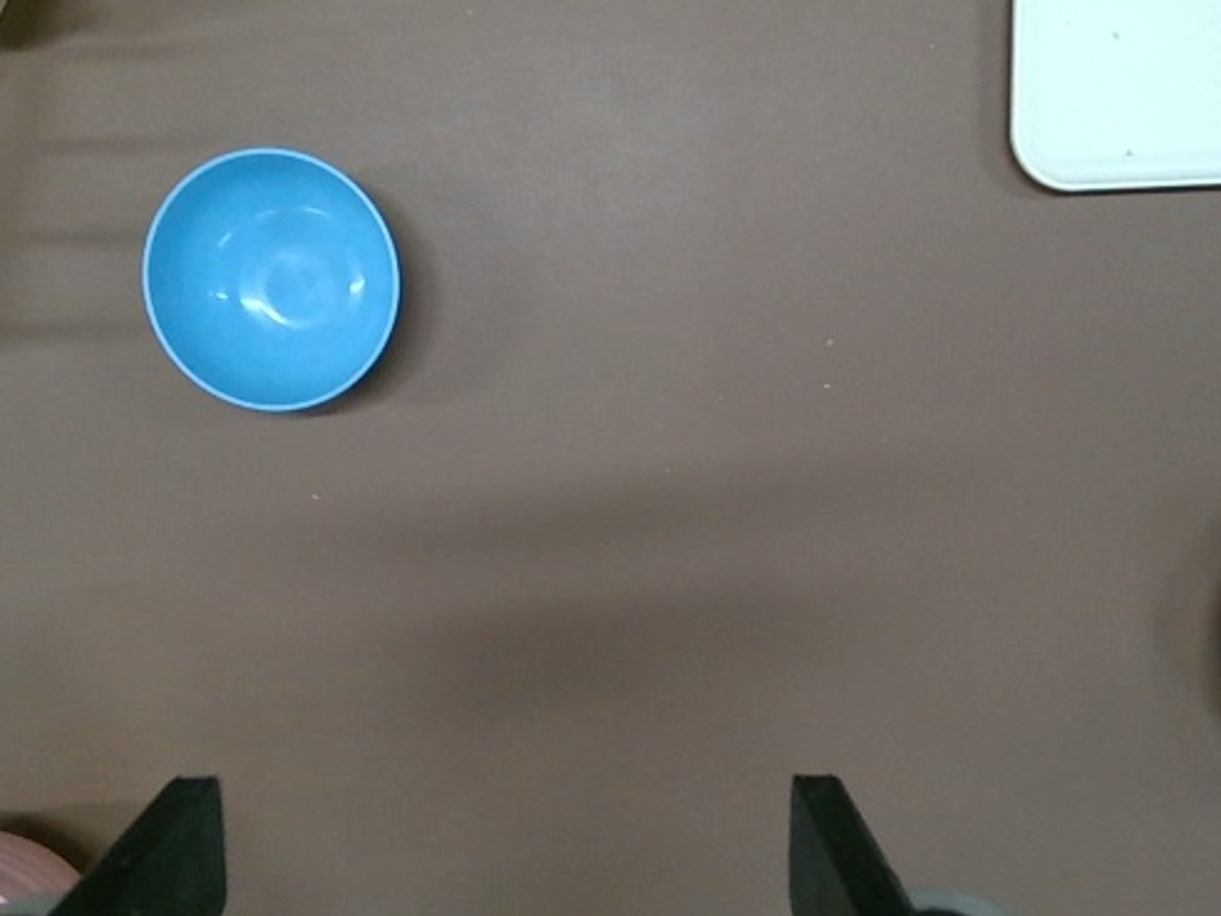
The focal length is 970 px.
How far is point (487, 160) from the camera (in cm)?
53.1
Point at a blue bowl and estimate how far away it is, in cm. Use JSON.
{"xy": [269, 254], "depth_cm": 53.0}
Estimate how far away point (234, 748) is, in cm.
58.3
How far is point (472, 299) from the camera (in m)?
0.54
